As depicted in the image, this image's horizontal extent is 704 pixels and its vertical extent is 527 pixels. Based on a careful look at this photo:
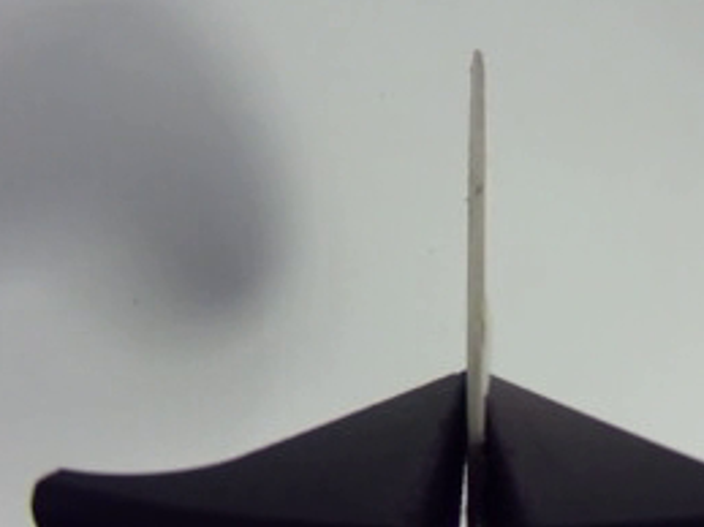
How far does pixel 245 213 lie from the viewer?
0.220m

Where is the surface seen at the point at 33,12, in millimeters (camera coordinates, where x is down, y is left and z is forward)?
(-85, 118, 187)

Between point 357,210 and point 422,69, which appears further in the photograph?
point 422,69

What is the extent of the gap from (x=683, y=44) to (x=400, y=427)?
0.460 m

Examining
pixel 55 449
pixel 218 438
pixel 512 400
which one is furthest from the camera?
pixel 218 438

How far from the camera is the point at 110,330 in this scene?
18.9 cm

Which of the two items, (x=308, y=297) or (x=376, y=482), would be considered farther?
(x=308, y=297)

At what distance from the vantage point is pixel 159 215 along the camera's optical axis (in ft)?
0.666

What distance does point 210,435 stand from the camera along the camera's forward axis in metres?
0.199

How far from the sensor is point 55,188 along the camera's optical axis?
0.611ft

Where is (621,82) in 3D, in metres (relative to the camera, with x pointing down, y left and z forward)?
(-0.117, -0.171, 0.360)

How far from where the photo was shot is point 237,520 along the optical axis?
0.053 meters

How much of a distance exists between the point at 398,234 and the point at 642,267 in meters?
0.172

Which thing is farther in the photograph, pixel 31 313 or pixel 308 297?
pixel 308 297

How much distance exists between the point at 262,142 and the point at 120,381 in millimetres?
100

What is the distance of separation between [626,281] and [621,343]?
0.121 feet

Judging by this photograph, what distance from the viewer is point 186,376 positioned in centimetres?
19.9

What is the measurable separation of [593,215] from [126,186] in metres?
0.239

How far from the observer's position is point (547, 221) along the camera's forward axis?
11.70 inches

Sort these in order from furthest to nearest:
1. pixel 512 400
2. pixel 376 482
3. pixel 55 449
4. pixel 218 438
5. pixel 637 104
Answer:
pixel 637 104
pixel 218 438
pixel 55 449
pixel 512 400
pixel 376 482

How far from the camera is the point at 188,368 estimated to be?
0.199m

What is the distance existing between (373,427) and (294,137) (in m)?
0.160

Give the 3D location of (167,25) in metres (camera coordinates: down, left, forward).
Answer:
(-0.086, 0.073, 0.214)
